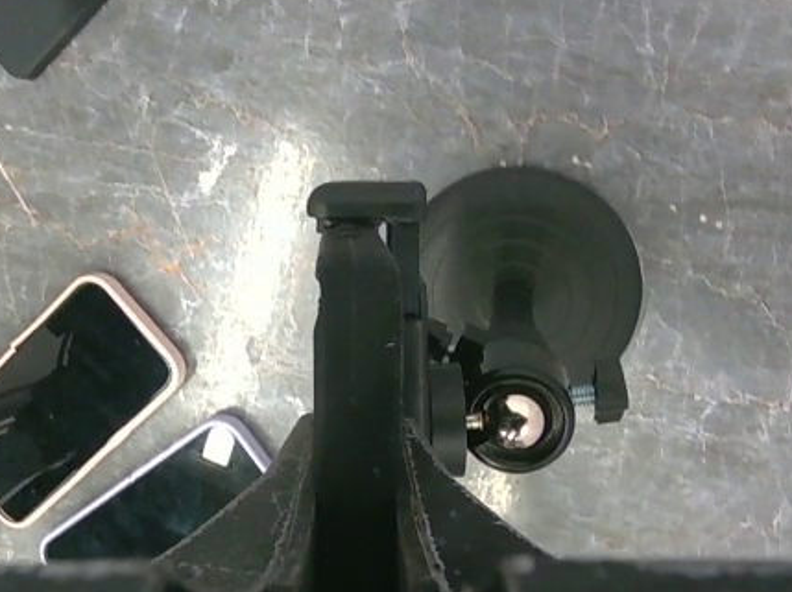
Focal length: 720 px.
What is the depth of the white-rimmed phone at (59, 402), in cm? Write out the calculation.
Real size ≈ 7.5 cm
Opposite edges: (9, 348), (106, 452)
Size in pixels = √((106 − 9)² + (452 − 348)²) = 142 px
Distance = focal length × real size ÷ size in pixels = 720 × 7.5 ÷ 142 = 38.0 cm
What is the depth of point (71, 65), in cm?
35.1
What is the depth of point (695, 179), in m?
0.310
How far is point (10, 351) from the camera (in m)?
0.381
